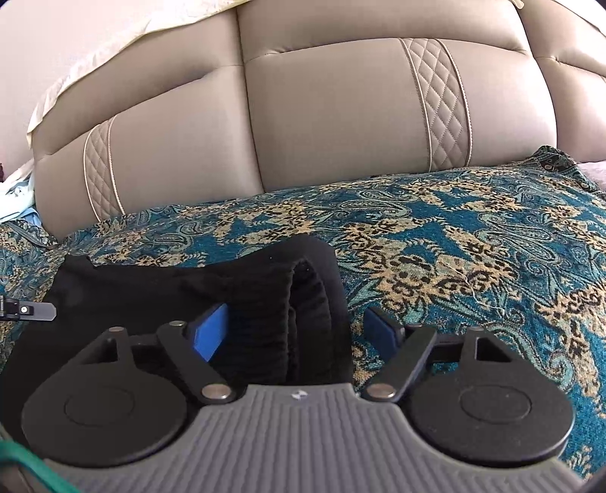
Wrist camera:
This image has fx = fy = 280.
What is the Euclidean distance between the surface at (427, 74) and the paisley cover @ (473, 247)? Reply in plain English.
13.6 inches
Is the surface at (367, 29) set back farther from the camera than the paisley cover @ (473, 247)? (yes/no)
yes
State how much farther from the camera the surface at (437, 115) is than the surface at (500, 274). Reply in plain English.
It's 8.9 inches farther away.
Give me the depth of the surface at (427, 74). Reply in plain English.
Depth: 14.9 inches.
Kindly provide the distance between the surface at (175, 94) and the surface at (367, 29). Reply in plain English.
My estimate is 14.9 inches.
